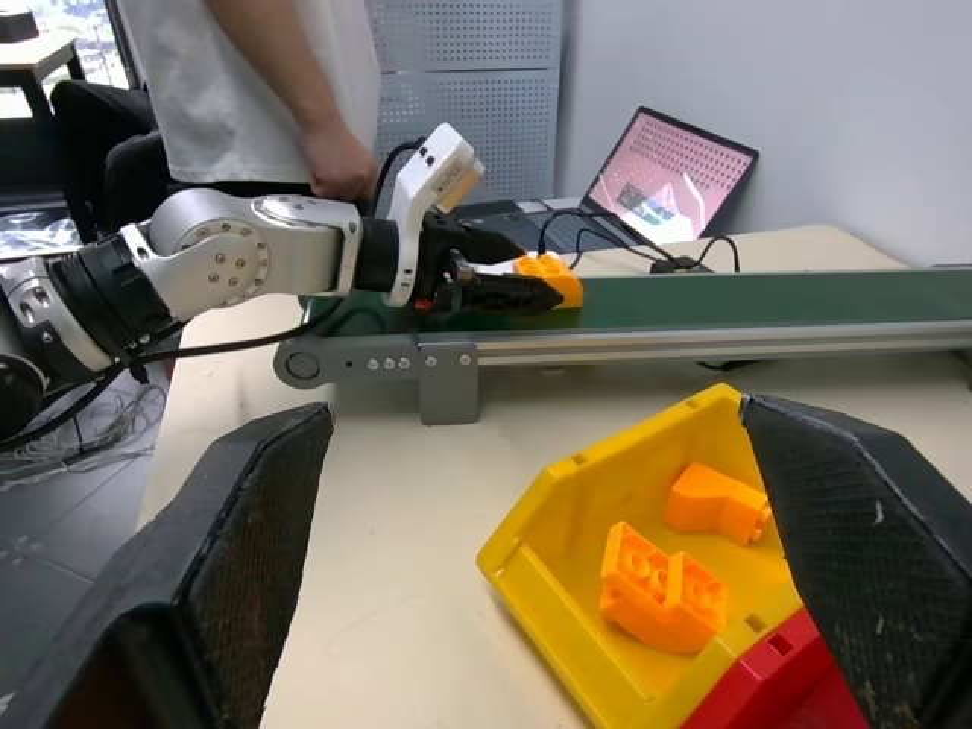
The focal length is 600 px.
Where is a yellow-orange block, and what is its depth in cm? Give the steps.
Location: (659, 596)
Endpoints: (638, 638), (680, 552)
Span in the image = √((680 - 638)² + (638 - 552)²) = 96 px
Actual span ≈ 4.6 cm
Depth = focal length · actual span / span in the image = 600 · 4.6 / 96 = 28.8 cm
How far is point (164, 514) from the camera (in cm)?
6.6
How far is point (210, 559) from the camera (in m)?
0.061
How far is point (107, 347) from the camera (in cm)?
32.9
